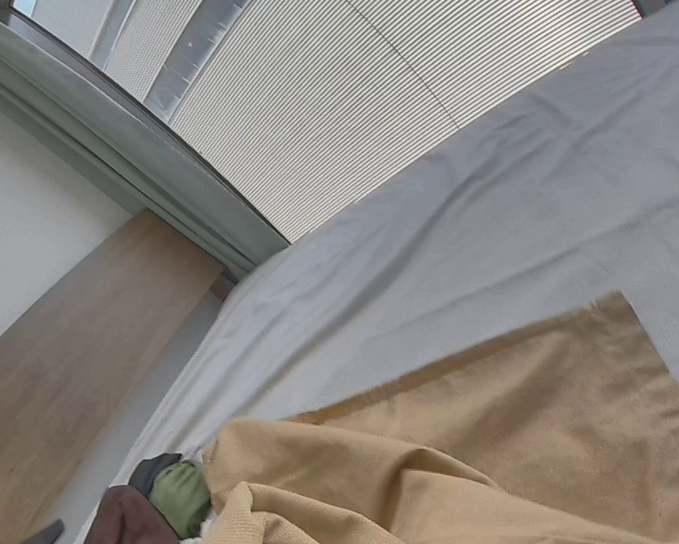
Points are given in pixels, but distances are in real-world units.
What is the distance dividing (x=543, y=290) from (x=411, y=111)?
0.843 m

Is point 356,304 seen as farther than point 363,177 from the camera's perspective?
No

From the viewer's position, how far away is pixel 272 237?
47.77 inches

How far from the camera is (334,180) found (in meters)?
1.157

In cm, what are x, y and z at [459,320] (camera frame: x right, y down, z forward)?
(11.7, 4.3, 34.2)

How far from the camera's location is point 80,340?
2.619 feet

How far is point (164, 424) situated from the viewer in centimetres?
66.3

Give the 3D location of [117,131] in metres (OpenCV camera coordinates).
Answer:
(-0.688, -0.504, 1.004)

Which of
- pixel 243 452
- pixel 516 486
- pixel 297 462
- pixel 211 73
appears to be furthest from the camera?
pixel 211 73

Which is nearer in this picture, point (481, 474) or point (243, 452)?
point (481, 474)

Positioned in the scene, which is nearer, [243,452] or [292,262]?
[243,452]

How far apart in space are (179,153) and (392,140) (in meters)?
0.663

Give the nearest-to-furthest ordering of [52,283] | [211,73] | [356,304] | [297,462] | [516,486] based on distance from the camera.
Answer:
[516,486]
[297,462]
[356,304]
[52,283]
[211,73]

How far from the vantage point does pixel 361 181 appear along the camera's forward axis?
3.744 ft

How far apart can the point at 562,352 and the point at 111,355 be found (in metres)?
1.023

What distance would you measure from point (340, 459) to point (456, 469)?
0.070m

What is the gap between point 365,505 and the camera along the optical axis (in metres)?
0.181

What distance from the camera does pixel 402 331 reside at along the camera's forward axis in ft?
1.274

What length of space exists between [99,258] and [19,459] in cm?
67.5

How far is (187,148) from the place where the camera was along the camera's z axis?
118.0cm

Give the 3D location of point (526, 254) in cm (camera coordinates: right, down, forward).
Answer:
(18.7, -2.4, 35.2)

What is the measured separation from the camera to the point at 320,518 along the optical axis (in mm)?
113

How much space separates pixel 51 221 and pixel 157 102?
559 mm
